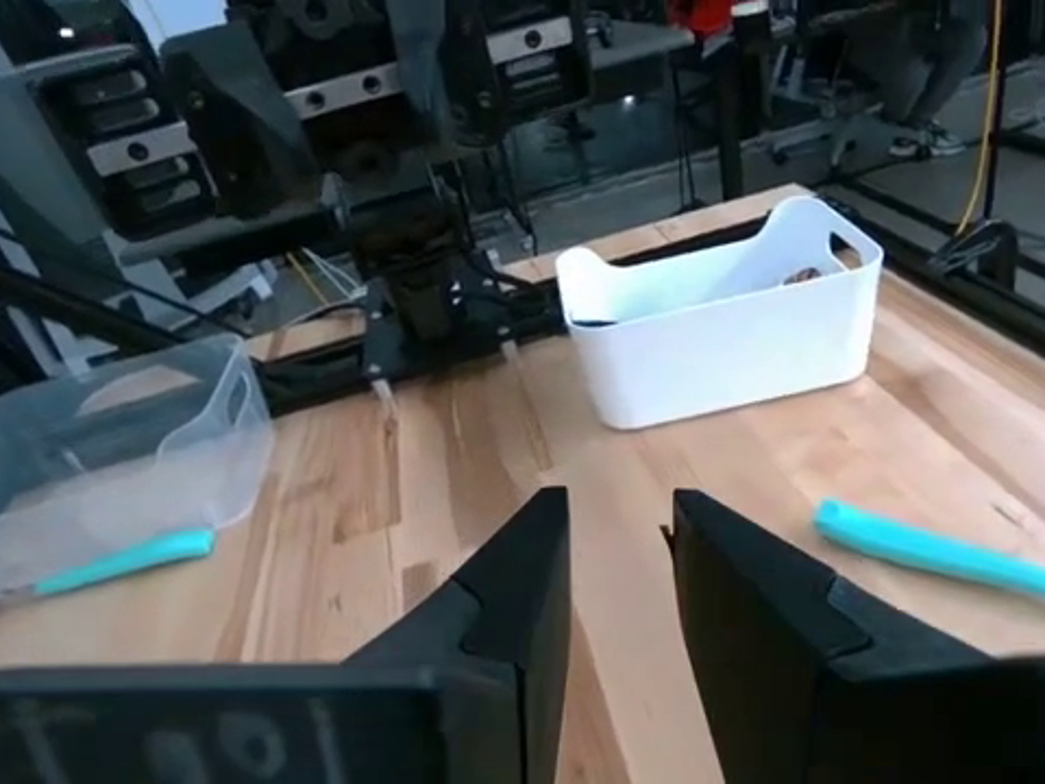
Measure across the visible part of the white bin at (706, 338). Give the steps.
Actual size ≈ 18.2 cm
Opposite edges: (578, 346), (879, 275)
Apparent size = sqrt((879 - 578)^2 + (346 - 275)^2) = 309 px
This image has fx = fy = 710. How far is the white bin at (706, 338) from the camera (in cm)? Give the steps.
Depth = focal length * actual size / apparent size = 710 * 18.2 / 309 = 41.8 cm
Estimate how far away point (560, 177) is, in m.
3.492
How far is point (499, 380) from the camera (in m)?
0.552
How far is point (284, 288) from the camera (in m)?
2.003
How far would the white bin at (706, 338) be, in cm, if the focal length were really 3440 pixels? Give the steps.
Depth = focal length * actual size / apparent size = 3440 * 18.2 / 309 = 202.6 cm
